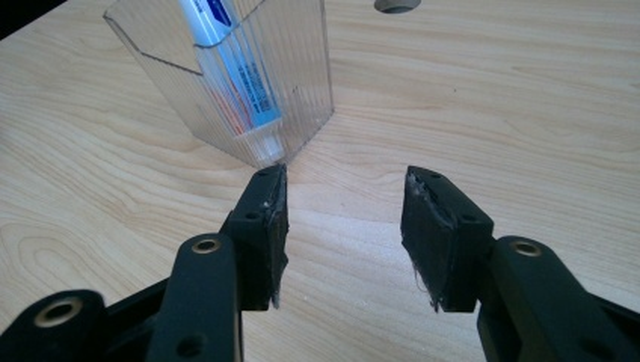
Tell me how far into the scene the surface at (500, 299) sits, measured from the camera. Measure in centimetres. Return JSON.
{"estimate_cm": 6.8}
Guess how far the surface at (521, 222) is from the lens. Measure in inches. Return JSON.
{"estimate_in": 7.2}
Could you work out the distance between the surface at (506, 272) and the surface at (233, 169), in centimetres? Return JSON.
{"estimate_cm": 21.0}
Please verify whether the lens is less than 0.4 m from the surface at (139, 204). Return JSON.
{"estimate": true}
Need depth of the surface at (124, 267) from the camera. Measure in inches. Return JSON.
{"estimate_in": 8.4}
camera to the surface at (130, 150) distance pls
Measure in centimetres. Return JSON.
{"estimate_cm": 28.2}
